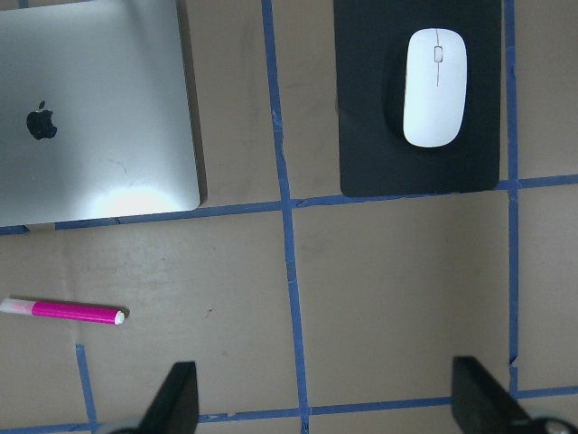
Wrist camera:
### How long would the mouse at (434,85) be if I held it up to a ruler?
11.3 cm

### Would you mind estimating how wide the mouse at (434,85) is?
6.0 cm

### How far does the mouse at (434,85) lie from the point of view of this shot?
40.1 cm

